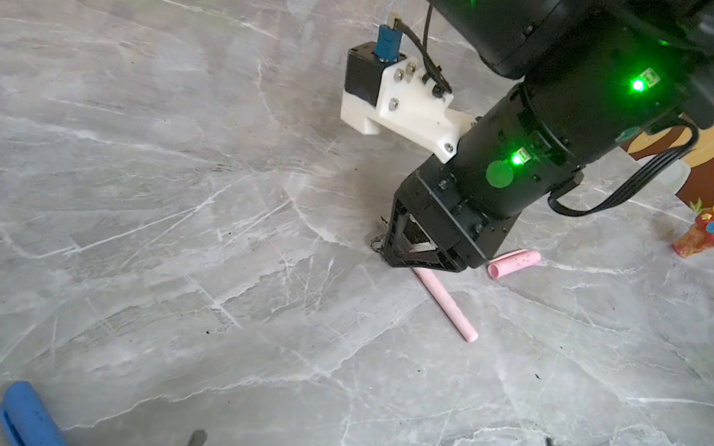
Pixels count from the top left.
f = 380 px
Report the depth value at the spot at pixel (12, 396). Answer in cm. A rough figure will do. 19
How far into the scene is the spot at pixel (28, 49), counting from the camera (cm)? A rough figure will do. 34
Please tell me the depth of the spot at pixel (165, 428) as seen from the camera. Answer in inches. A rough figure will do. 8
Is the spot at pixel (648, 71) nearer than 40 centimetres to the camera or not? yes
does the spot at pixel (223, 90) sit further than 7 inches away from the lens yes
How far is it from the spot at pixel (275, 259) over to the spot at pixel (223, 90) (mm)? 181
